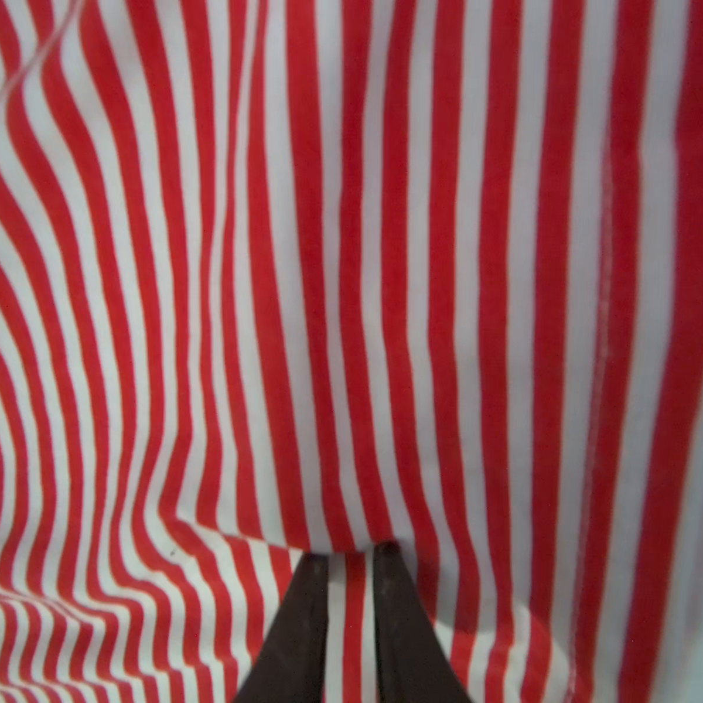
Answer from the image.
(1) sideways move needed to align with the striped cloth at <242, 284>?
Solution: Close to 2.3 centimeters left.
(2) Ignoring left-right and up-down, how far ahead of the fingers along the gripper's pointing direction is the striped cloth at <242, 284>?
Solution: Approximately 1.9 centimeters.
